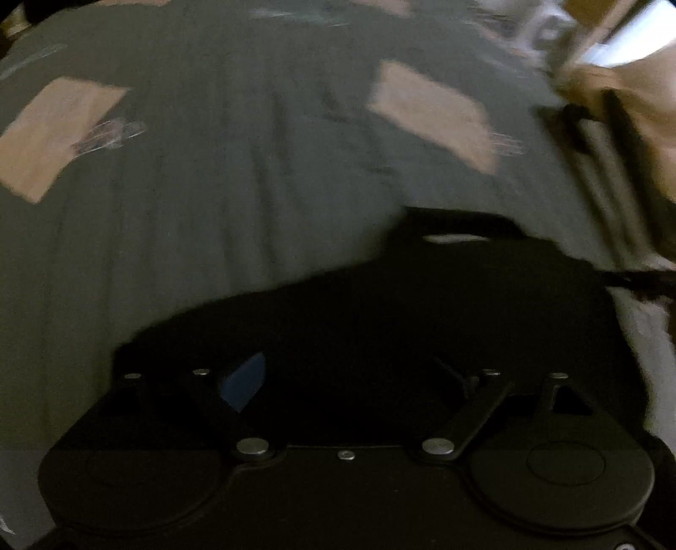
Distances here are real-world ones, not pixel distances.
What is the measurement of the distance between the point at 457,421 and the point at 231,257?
0.685 ft

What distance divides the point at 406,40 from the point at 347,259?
1.789 ft

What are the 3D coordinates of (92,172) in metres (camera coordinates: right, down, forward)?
(-0.250, -0.104, 0.223)

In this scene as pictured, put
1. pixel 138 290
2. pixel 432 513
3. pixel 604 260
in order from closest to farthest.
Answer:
pixel 432 513 < pixel 138 290 < pixel 604 260

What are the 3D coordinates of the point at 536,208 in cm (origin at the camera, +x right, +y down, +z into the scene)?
(27.8, -10.0, 39.1)

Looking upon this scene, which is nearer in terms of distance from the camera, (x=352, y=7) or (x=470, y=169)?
(x=470, y=169)

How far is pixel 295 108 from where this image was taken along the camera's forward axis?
1.061ft

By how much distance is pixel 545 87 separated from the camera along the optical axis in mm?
702

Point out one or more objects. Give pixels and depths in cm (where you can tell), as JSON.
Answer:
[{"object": "grey-green bedspread", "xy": [211, 212], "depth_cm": 24.5}, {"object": "black garment", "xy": [423, 305]}, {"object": "small white label", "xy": [456, 239]}, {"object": "bright wooden floor", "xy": [634, 85]}]

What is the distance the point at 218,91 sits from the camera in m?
0.30

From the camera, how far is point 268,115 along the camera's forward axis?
0.31m

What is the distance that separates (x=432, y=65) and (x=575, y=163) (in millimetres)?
354

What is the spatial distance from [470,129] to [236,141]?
342 mm

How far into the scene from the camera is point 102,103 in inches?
10.03

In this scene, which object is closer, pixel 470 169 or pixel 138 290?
pixel 138 290

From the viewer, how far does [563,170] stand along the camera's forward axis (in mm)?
483

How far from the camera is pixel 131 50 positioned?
0.30 metres

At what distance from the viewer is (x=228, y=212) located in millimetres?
249
